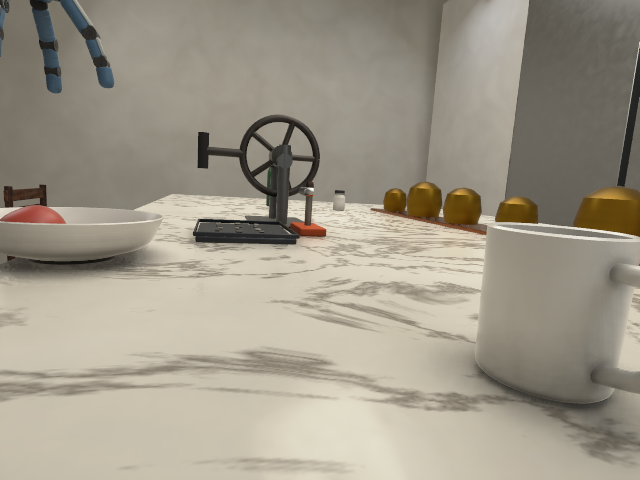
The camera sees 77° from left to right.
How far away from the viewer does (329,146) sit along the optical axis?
12.771 feet

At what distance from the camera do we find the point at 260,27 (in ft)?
11.745

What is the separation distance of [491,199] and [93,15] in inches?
136.12

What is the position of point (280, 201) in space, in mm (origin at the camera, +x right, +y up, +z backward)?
(-100, 98, -1029)

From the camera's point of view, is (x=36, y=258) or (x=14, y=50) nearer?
(x=36, y=258)

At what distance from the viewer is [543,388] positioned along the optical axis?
231 millimetres

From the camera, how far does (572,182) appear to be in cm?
235.6

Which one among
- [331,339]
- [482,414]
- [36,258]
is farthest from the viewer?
[36,258]

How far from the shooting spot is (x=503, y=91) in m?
2.957

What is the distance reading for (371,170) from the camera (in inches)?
158.83

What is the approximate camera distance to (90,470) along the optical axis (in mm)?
157

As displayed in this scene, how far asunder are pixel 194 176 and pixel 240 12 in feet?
4.843

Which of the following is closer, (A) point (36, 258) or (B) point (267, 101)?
(A) point (36, 258)

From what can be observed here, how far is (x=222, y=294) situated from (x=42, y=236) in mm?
205

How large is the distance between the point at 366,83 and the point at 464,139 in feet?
3.676

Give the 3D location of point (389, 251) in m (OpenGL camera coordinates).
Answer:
(0.127, -0.021, -0.743)

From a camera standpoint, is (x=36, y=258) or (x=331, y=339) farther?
(x=36, y=258)

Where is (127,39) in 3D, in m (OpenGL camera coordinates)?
(-1.585, 1.651, -3.340)

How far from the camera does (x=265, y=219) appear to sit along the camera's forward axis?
3.719ft

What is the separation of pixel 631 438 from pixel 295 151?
375.6cm

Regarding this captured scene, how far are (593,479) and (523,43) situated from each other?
324.2 cm

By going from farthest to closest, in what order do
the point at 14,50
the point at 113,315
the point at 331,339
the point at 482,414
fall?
the point at 14,50 → the point at 113,315 → the point at 331,339 → the point at 482,414

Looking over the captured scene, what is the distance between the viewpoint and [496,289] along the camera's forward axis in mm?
249
